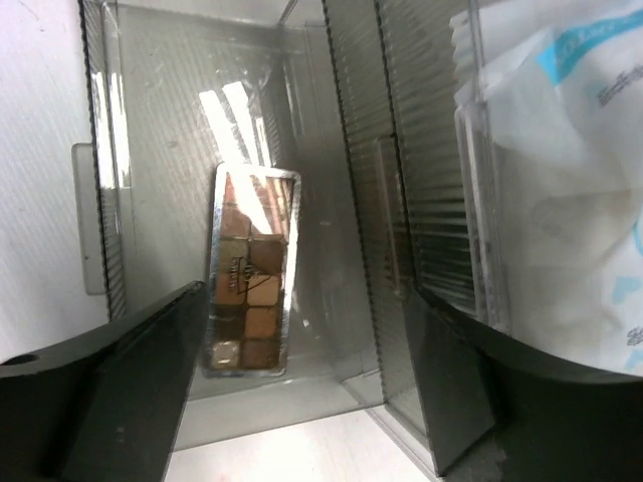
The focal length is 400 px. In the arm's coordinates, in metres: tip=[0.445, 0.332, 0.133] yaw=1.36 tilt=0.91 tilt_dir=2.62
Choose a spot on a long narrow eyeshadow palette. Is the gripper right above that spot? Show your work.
Long narrow eyeshadow palette: pixel (252, 272)
Going straight down, the gripper lands at: (252, 267)
Offset right in the image ≈ 0.000 m
Offset up in the image ≈ -0.004 m
Image right, in the arm's axes = (cos(yaw), sin(yaw)) = (cos(1.36), sin(1.36)) = (0.209, 0.978)
Image up, in the arm's axes = (-sin(yaw), cos(yaw)) = (-0.978, 0.209)
Move = offset right × image right + offset up × image up = 0.000 × (0.209, 0.978) + (-0.004) × (-0.978, 0.209) = (0.004, -0.001) m
Goal = tip + move = (0.445, 0.332) + (0.004, -0.001) = (0.449, 0.331) m
Distance to move = √(0.004² + (-0.001)²) = 0.004 m
Lined up (within 0.02 m)? 0.004 < 0.02, so yes
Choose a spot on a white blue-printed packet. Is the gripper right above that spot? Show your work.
White blue-printed packet: pixel (563, 171)
Going straight down, the gripper lands at: (252, 267)
Offset right in the image ≈ 0.051 m
Offset up in the image ≈ 0.040 m
Image right, in the arm's axes = (cos(yaw), sin(yaw)) = (cos(1.36), sin(1.36)) = (0.209, 0.978)
Image up, in the arm's axes = (-sin(yaw), cos(yaw)) = (-0.978, 0.209)
Move = offset right × image right + offset up × image up = 0.051 × (0.209, 0.978) + 0.040 × (-0.978, 0.209) = (-0.028, 0.058) m
Goal = tip + move = (0.445, 0.332) + (-0.028, 0.058) = (0.417, 0.390) m
Distance to move = √((-0.028)² + 0.058²) = 0.064 m
Lined up (within 0.02 m)? 0.064 ≥ 0.02, so no
